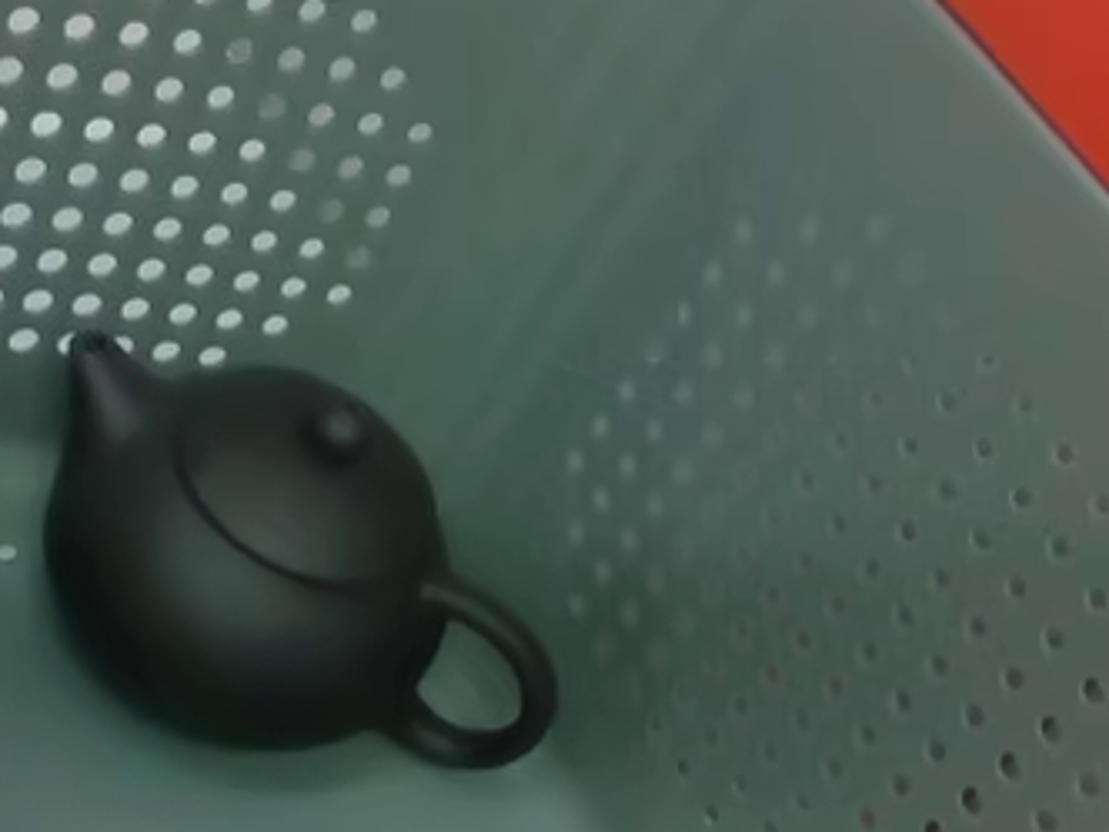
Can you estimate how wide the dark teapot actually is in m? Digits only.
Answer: 0.082
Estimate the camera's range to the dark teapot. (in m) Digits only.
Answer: 0.370
